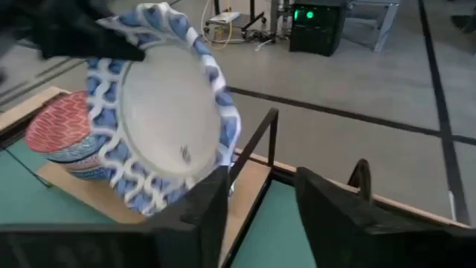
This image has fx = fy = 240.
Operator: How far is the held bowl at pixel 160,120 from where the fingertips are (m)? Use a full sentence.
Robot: The distance from the fingertips to the held bowl at pixel 160,120 is 0.178 m.
